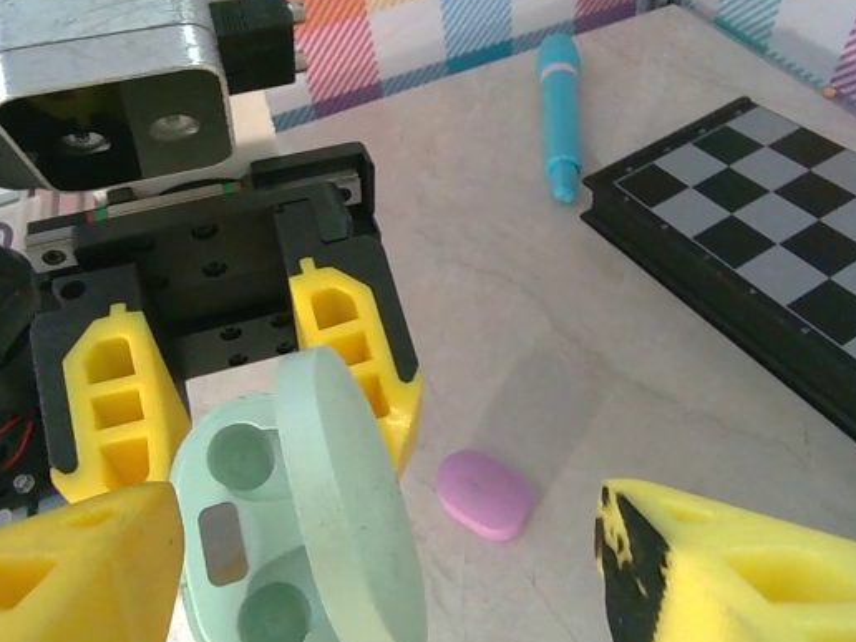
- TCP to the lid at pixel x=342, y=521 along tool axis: 0.6 cm
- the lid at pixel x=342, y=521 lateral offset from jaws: 0.7 cm left
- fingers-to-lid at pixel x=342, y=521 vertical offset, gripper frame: 0.8 cm down
